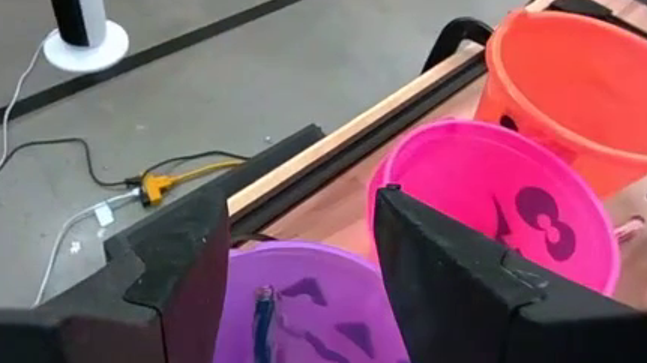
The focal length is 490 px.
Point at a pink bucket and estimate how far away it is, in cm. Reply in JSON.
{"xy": [463, 164], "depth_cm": 37.1}
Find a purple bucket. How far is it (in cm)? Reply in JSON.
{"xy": [337, 348], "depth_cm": 30.3}
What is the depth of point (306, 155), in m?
0.448
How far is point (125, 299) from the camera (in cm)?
6.0
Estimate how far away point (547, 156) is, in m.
0.339
